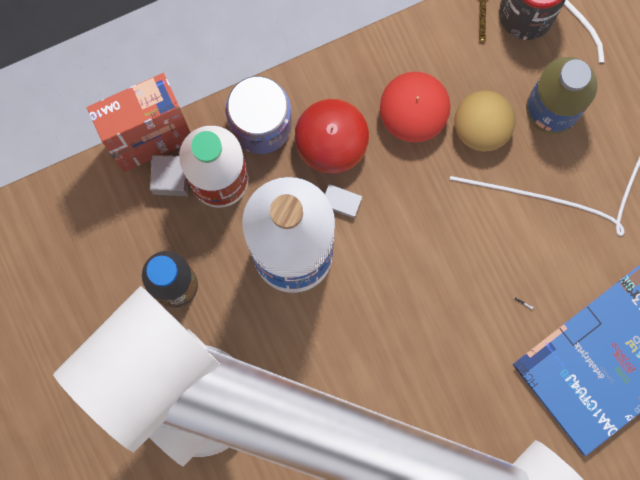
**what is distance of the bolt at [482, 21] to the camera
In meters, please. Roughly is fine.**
1.7 m

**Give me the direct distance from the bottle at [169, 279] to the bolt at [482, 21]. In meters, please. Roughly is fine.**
0.5 m

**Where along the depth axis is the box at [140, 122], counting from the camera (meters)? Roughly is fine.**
1.5 m

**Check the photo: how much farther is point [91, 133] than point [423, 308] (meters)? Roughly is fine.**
0.8 m

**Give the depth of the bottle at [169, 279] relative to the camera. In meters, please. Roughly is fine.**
1.5 m

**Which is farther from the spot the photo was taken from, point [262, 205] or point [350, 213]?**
point [350, 213]

